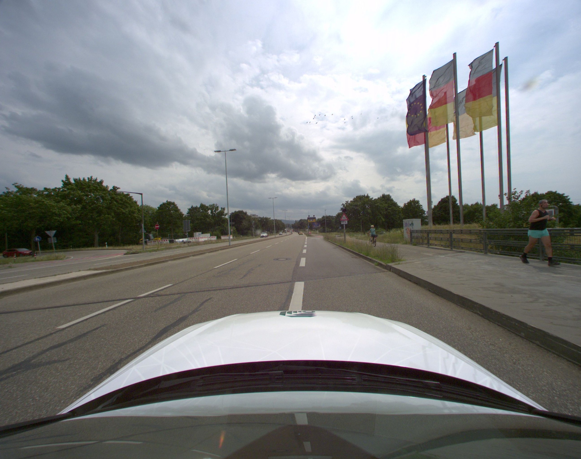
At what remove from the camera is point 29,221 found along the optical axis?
92.0 feet

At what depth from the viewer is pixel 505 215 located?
10852 mm

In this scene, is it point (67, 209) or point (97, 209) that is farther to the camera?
point (97, 209)

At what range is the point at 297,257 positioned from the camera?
41.9 ft

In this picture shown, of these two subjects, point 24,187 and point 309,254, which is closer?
point 309,254

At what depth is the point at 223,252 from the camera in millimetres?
17773

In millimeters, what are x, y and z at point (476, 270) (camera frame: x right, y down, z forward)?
(5255, 1208, 6270)

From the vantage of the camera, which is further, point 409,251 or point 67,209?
point 67,209

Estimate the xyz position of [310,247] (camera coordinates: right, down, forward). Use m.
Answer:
(1.49, 1.79, 19.93)

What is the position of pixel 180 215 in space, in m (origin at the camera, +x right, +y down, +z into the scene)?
(-32.01, -3.52, 61.12)

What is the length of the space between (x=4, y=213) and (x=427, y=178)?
54.1m

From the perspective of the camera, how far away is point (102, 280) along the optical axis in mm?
7314

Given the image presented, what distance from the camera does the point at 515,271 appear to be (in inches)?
234

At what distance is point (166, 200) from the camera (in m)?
61.8

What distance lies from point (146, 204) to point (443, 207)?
100 metres

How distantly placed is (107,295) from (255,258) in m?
7.19

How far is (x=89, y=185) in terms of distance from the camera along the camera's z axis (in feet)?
139

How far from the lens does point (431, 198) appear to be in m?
26.8

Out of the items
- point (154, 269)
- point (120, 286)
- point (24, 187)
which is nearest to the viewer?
point (120, 286)

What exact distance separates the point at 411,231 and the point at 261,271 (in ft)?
40.5

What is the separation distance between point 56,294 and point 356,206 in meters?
65.8

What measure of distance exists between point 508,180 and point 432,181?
24.9 ft

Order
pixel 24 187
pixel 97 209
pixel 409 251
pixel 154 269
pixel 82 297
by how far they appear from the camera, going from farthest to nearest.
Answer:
1. pixel 97 209
2. pixel 24 187
3. pixel 409 251
4. pixel 154 269
5. pixel 82 297
